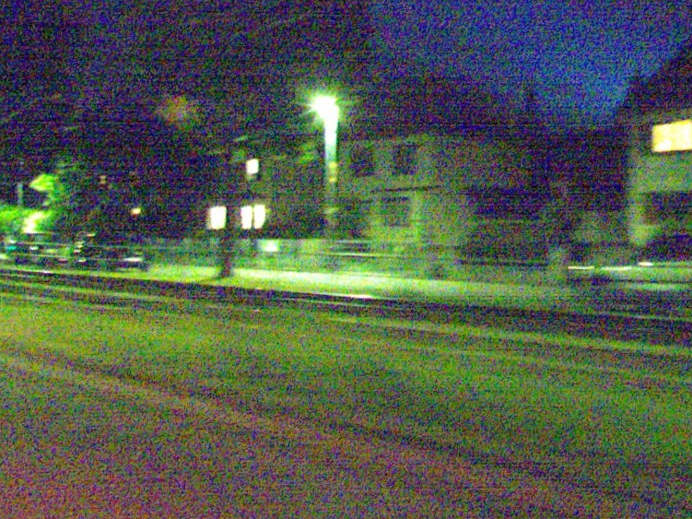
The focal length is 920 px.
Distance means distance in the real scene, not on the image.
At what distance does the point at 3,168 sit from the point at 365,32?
19469 mm

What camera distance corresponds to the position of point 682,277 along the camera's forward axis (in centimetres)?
1582

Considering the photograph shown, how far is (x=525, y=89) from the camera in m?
77.0

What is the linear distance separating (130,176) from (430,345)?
4849 cm

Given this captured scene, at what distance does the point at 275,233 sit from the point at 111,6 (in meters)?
19.3

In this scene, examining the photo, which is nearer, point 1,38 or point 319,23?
point 319,23

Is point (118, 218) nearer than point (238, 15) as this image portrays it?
No

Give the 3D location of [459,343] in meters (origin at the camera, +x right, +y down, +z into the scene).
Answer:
(1.46, 1.05, 11.77)

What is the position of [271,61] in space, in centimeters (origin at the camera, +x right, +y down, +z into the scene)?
(-195, -532, 2601)

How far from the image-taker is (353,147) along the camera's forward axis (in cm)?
5075

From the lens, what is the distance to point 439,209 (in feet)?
151

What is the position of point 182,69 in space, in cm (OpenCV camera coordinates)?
(-495, -582, 3029)

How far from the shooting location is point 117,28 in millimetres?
28694

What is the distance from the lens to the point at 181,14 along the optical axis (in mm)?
25290

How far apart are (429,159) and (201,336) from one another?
1389 inches

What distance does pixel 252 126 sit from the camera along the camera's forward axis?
92.8 feet

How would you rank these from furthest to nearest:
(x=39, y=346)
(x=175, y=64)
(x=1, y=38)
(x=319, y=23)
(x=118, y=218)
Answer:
(x=118, y=218) > (x=1, y=38) > (x=319, y=23) > (x=175, y=64) > (x=39, y=346)

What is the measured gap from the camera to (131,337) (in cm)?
1062

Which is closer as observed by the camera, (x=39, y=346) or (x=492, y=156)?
(x=39, y=346)

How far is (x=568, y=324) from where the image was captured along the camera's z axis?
1294 cm

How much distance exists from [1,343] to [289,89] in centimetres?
1590

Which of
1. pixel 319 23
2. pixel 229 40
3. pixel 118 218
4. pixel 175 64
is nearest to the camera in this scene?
pixel 229 40

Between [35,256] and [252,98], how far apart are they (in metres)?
15.8
